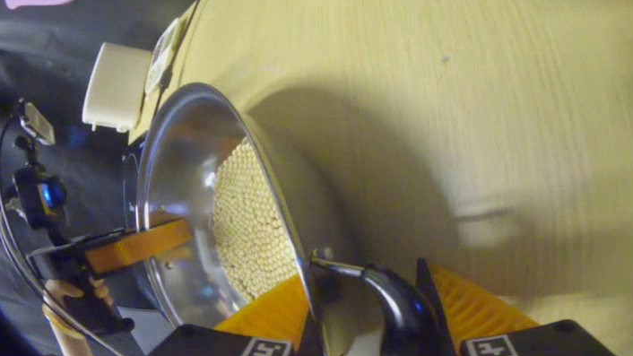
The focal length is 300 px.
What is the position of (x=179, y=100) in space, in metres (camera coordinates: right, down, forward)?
(-0.115, -0.067, 0.211)

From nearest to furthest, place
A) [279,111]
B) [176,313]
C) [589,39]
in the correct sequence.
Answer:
[589,39] < [279,111] < [176,313]

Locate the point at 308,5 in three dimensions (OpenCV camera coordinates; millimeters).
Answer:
(-15, -172, 216)

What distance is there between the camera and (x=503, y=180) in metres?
0.116

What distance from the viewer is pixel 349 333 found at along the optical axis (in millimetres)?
130

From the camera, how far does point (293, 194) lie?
125 millimetres

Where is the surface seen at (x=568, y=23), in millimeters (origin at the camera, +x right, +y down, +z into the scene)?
(124, -87, 82)

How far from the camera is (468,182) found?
5.04 inches

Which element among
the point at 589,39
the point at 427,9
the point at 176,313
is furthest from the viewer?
the point at 176,313

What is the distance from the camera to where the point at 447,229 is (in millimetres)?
135

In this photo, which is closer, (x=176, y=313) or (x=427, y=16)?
(x=427, y=16)

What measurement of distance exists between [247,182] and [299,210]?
0.443ft

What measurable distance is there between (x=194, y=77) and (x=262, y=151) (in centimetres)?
34.2

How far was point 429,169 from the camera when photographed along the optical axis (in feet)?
0.468

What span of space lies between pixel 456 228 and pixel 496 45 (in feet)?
0.368

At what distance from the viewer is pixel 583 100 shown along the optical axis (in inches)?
3.33

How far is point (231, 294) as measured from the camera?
276mm

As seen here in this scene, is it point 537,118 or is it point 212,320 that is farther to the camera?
point 212,320

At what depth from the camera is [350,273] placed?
4.21 inches

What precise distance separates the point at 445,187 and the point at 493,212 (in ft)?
0.097

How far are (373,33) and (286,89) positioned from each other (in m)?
0.089

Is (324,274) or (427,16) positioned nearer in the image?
(324,274)
